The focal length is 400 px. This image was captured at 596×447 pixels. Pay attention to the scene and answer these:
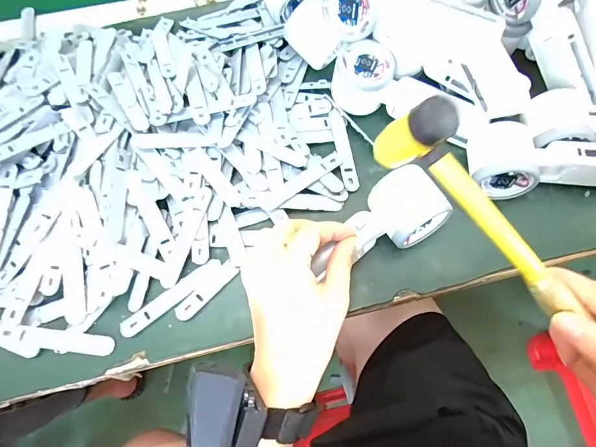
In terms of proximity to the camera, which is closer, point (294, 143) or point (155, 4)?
point (294, 143)

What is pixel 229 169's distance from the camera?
0.39 m

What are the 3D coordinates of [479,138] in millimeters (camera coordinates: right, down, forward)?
(179, -84, 377)

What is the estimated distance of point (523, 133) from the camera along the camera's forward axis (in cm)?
35.7

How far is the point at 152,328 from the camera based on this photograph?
1.153 ft

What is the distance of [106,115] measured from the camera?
40.2 centimetres

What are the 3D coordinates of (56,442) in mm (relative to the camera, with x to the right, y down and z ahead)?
(-600, 550, 1060)

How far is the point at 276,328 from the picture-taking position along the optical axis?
26.9 centimetres

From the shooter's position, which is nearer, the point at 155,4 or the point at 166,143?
the point at 166,143

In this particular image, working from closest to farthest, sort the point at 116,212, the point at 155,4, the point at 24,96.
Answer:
1. the point at 116,212
2. the point at 24,96
3. the point at 155,4

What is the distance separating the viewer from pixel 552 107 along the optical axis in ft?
1.19

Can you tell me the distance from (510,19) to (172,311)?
0.43m

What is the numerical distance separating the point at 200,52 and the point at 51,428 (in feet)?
3.53

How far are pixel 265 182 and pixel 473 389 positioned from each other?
1.093 feet

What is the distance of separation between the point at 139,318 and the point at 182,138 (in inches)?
6.64

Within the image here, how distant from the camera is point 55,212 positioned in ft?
1.23

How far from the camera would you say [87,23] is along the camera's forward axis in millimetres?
509

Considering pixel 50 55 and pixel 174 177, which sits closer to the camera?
pixel 174 177

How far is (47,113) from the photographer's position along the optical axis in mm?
415

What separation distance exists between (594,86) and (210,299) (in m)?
0.42

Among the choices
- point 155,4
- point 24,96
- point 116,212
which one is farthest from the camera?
point 155,4

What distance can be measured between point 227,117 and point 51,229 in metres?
0.18

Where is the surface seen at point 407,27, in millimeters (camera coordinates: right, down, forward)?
(110, -197, 391)
